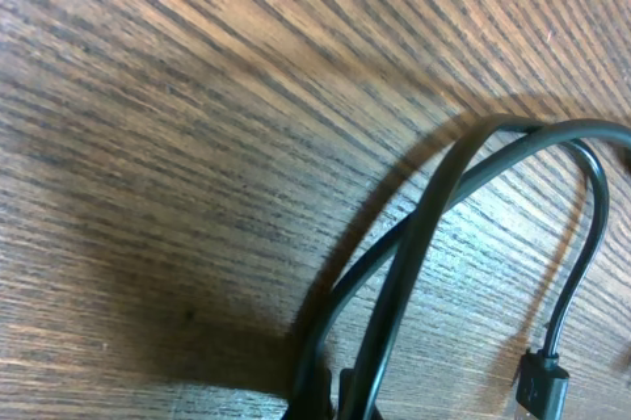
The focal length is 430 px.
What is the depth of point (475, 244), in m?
0.104
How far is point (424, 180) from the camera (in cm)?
8.9
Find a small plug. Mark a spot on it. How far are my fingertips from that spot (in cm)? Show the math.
Where the fingertips would meet: at (331, 388), depth ≈ 9.5 cm
Small plug: at (542, 378), depth ≈ 13.4 cm
Forward = object depth - fingertip depth = 13.4 - 9.5 = 3.9 cm
Right of the fingertips ≈ 6.7 cm
Down from the fingertips ≈ 1.1 cm
Distance = √(forward² + right² + down²) = √(3.9² + 6.7² + 1.1²) = 7.8 cm
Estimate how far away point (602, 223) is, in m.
0.122
